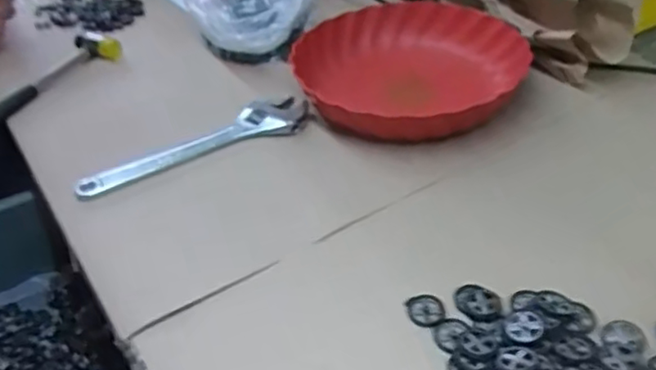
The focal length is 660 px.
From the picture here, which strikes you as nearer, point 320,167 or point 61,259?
point 320,167

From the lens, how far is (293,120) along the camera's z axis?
672 mm

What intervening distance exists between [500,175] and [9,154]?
527 mm

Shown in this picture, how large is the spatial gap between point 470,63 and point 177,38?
0.378m

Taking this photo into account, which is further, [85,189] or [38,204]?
[38,204]

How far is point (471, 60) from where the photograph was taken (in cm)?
76.0

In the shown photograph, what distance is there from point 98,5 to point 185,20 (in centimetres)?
15.4

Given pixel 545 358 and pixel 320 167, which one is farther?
pixel 320 167

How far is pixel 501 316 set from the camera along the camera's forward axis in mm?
467

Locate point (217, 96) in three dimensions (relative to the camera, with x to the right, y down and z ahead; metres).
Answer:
(-0.122, -0.098, 0.726)

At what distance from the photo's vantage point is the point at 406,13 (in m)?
0.785

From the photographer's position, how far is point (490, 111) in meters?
0.628

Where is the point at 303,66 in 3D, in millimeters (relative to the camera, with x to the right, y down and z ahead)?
(-26, -129, 715)

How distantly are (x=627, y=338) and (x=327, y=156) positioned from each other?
326mm

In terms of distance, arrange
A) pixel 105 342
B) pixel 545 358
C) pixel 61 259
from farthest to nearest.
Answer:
pixel 61 259 > pixel 105 342 > pixel 545 358

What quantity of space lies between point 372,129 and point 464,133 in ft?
0.293

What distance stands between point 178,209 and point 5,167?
0.234 m

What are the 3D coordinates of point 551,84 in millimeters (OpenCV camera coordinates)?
(232, -104, 682)

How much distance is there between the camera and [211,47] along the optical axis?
2.574ft

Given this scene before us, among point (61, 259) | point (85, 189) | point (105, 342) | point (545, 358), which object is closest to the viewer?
point (545, 358)

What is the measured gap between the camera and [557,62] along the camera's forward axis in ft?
2.291

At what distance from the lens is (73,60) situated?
2.657ft

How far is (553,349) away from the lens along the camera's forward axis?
443 millimetres
